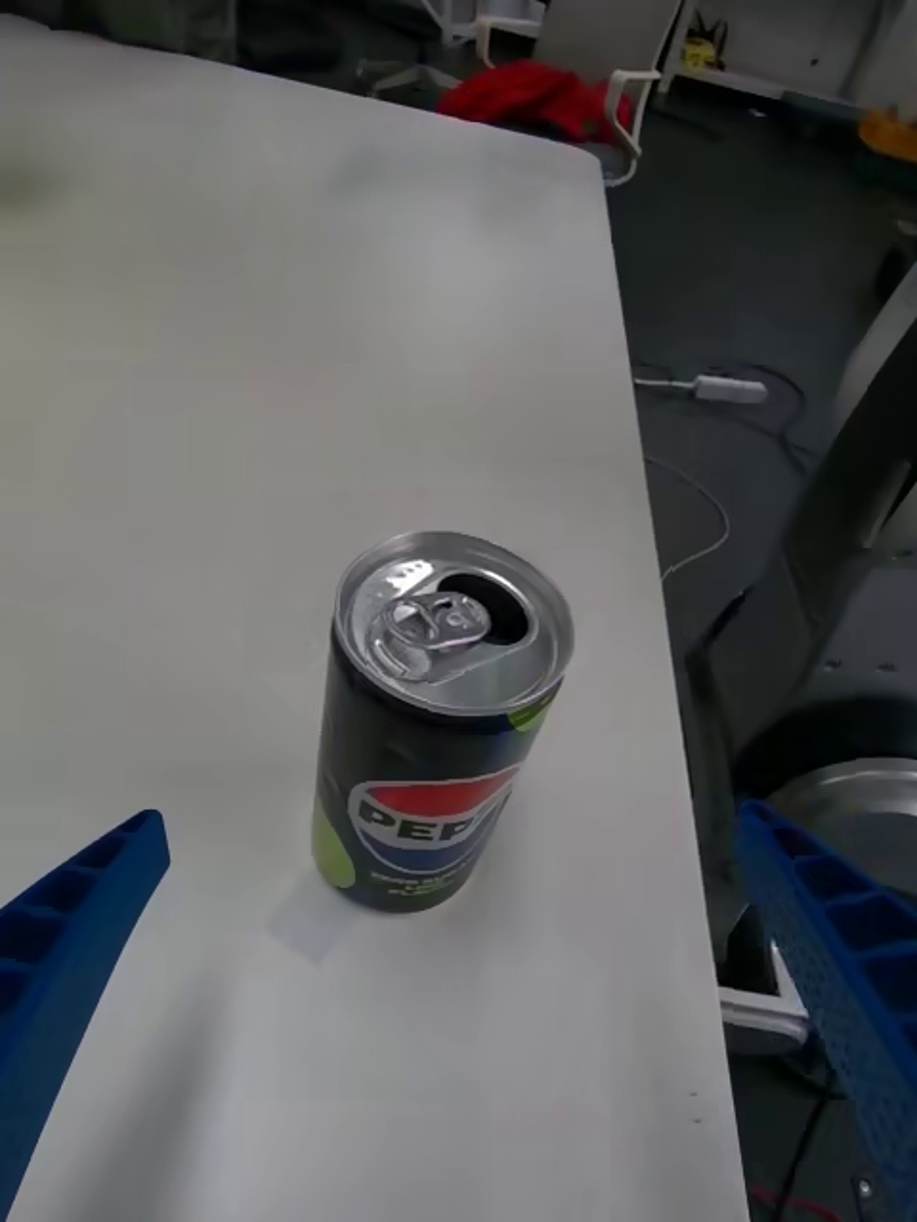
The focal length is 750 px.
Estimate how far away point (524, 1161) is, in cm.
17.9
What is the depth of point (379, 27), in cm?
409.7
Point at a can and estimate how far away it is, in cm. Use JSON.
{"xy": [438, 676], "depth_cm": 15.0}
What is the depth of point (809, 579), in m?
0.42
